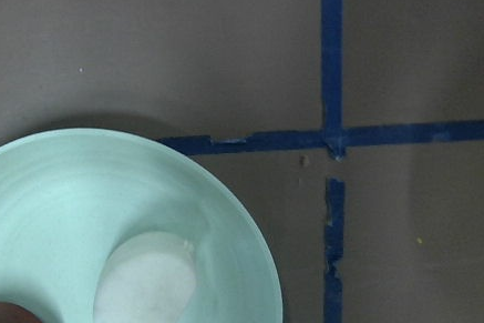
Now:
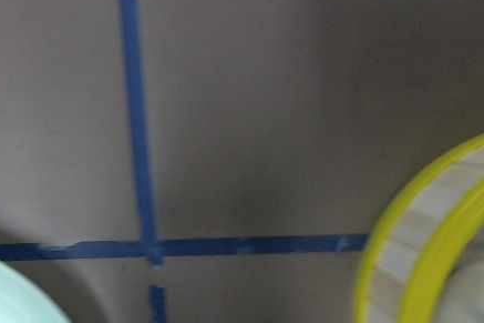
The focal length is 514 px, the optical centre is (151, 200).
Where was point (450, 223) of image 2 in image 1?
out of view
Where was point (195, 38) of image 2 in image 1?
out of view
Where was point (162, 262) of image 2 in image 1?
[344, 153]
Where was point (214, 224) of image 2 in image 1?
[408, 110]
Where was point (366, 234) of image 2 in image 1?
out of view
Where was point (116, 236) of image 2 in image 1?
[295, 126]
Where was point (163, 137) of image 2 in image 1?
[357, 8]
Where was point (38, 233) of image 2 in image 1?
[207, 124]
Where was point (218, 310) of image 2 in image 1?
[404, 205]
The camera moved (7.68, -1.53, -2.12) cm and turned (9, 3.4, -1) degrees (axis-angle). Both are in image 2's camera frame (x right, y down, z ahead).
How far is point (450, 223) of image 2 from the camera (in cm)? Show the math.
In image 1: out of view, so can't triangulate
Depth by eye: about 22.3 cm
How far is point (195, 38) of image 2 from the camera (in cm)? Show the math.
In image 1: out of view, so can't triangulate
Depth by eye: about 27.3 cm
